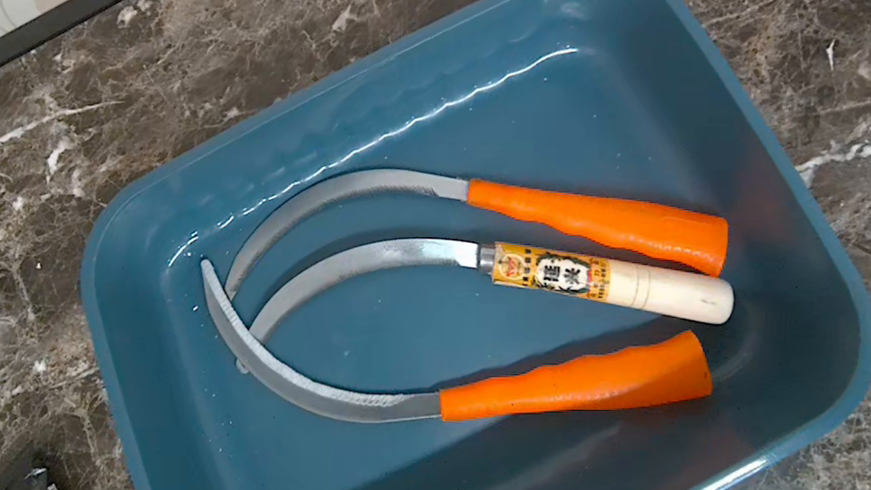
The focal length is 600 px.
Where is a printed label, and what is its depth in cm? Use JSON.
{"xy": [532, 267], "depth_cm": 33.9}
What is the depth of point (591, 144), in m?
0.37
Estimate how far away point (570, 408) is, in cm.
33.9
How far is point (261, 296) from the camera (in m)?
0.38
